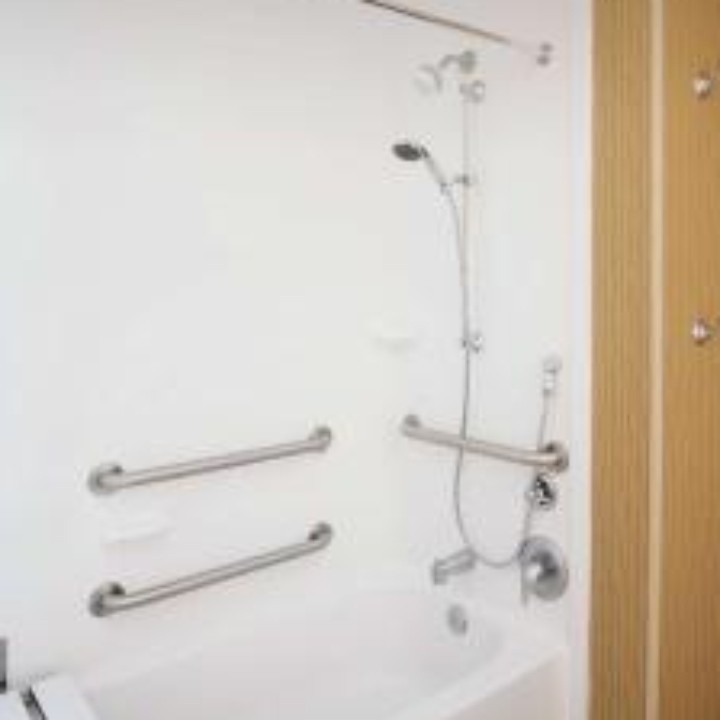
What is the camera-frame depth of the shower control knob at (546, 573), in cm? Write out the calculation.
Edge pixels: (543, 536), (543, 602)
Physical size across the view: about 18.6 cm
Apparent size = 602 - 536 = 66 px
Focal length: about 670 px
Distance from the camera = focal length * physical size / apparent size = 670 * 18.6 / 66 = 188.8 cm
